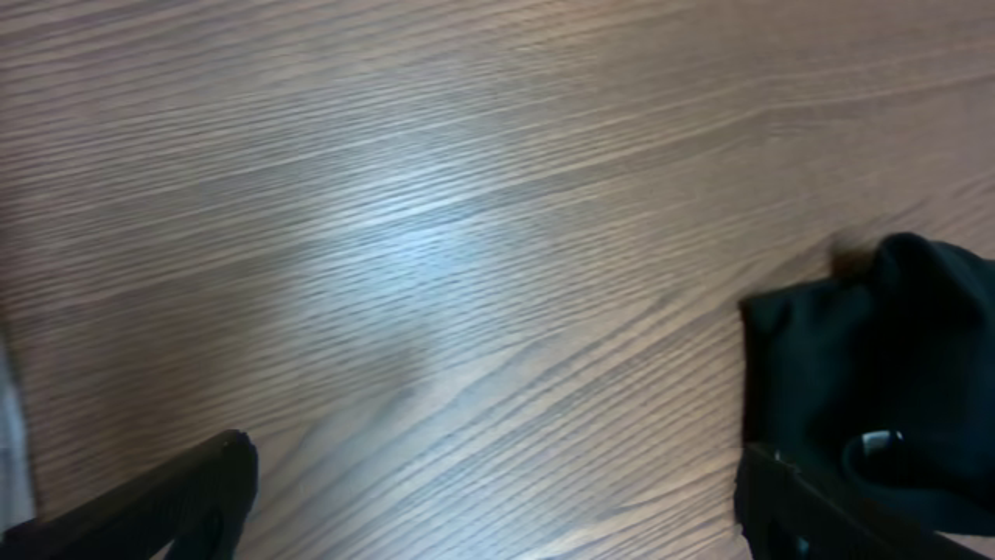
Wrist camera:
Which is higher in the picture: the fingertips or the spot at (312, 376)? the spot at (312, 376)
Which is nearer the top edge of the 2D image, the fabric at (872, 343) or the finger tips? the fabric at (872, 343)
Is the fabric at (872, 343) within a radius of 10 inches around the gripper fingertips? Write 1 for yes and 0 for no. 0
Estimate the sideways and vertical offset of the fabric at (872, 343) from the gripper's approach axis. right by 10.0 inches, down by 4.5 inches
